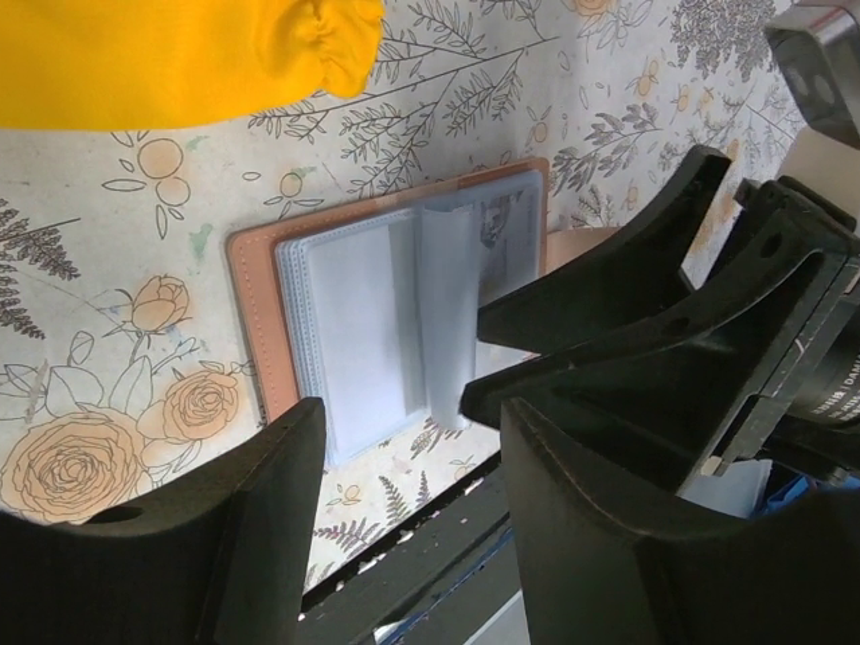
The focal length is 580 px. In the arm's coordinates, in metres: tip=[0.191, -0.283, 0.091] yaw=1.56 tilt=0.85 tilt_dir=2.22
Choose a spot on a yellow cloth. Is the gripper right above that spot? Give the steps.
Yellow cloth: at (7, 63)
Where the gripper would land: (269, 319)
Offset right in the image: about -0.065 m
Offset up in the image: about 0.079 m
Image right, in the arm's axes = (cos(yaw), sin(yaw)) = (cos(1.56), sin(1.56)) = (0.011, 1.000)
Image up, in the arm's axes = (-sin(yaw), cos(yaw)) = (-1.000, 0.011)
Move = offset right * image right + offset up * image up = -0.065 * (0.011, 1.000) + 0.079 * (-1.000, 0.011) = (-0.080, -0.064) m
Target = tip + move = (0.191, -0.283) + (-0.080, -0.064) = (0.111, -0.347) m
Distance to move = sqrt((-0.080)^2 + (-0.064)^2) = 0.102 m
Lined up (within 0.02 m)? 0.102 >= 0.02, so no
